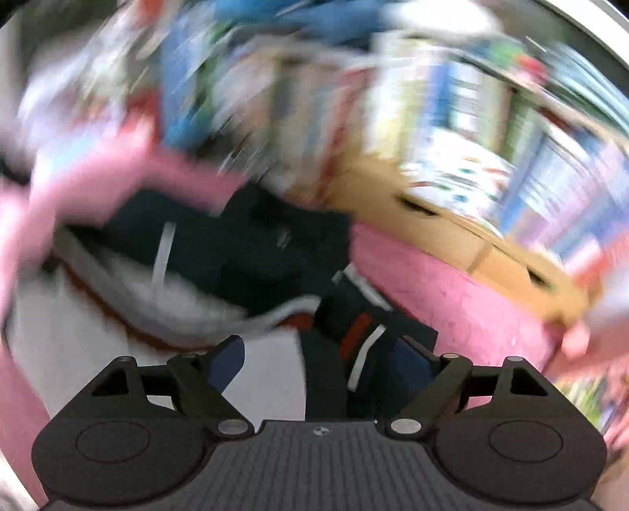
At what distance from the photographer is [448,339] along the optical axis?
332 millimetres

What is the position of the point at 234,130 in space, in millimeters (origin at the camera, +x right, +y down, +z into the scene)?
(-133, -220, 429)

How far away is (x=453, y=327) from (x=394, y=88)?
31.6 centimetres

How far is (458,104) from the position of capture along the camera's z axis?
0.308 metres

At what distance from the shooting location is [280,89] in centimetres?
36.7

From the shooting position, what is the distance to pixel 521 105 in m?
0.263

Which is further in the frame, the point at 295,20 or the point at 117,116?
the point at 117,116

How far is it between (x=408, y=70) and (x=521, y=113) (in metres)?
0.154

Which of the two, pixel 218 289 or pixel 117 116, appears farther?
pixel 117 116

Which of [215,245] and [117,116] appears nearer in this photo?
[215,245]

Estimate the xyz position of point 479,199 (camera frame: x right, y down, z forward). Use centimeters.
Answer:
(20.0, -8.6, 32.5)

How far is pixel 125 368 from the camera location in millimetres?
71

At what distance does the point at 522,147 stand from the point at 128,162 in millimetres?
630

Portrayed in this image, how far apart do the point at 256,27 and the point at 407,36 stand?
20.2cm

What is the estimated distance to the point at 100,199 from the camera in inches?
14.90

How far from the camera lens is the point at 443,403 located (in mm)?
62

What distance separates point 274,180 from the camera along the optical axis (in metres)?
0.442
